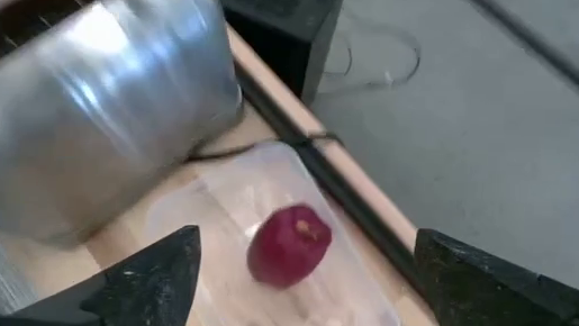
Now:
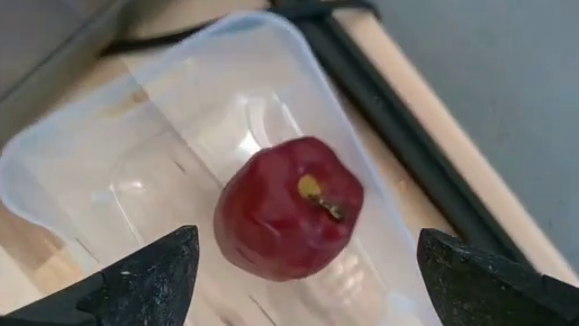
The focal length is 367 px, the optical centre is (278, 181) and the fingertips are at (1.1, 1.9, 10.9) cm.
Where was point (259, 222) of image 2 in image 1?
[275, 246]
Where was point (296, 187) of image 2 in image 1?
[295, 225]
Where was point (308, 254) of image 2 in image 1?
[301, 262]
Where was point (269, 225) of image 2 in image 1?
[280, 247]
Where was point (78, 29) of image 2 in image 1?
[173, 149]
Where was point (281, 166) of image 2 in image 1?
[287, 216]
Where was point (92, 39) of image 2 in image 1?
[180, 155]
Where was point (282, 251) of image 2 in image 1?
[286, 261]
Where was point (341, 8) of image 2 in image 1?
[318, 139]
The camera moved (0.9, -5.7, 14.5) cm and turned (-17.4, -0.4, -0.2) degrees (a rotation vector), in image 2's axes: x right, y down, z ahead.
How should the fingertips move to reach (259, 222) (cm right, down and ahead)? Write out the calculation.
Same point in image 1: (275, 246)
Lens distortion: small
Without the rotation = (275, 246) rotated by (17.4, 0.4, 0.2) degrees = (278, 134)
Disparity in y = 134 - 222 = -88 px
Pixels from centre = 134 - 181 = -47 px
Depth = (focal length · move down - pixels from centre · move ahead) / disparity = (367 · (-5.7) - (-47) · 14.5) / (-88) = (-2091.9 - (-681.5)) / (-88) = -1410.4 / (-88) = 16.0 cm
Right of the camera = (x - centre x) · depth / focal length = (259 - 278) · 16.0 / 367 = -0.8 cm
Down from the camera = (y - centre y) · depth / focal length = (222 - 181) · 16.0 / 367 = 1.8 cm
From the fingertips = (right, down, depth) - fingertips = (-0.8, 1.8, 16.0) - (1.1, 1.9, 10.9) = (-1.9, -0.1, 5.1) cm
Would closing now pinch that exact spot? no
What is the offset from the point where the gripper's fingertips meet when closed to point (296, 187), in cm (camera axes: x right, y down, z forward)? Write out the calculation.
Same point in image 1: (295, 225)
Lens distortion: small
Without the rotation = (295, 225) rotated by (17.4, 0.4, 0.2) degrees = (298, 113)
Disparity in y = 113 - 187 = -74 px
Pixels from centre = 113 - 181 = -68 px
Depth = (focal length · move down - pixels from centre · move ahead) / disparity = (367 · (-5.7) - (-68) · 14.5) / (-74) = (-2091.9 - (-986)) / (-74) = -1105.9 / (-74) = 14.9 cm
Right of the camera = (x - centre x) · depth / focal length = (296 - 278) · 14.9 / 367 = 0.7 cm
Down from the camera = (y - centre y) · depth / focal length = (187 - 181) · 14.9 / 367 = 0.2 cm
From the fingertips = (right, down, depth) - fingertips = (0.7, 0.2, 14.9) - (1.1, 1.9, 10.9) = (-0.4, -1.7, 4.0) cm
Would closing now pinch that exact spot? no
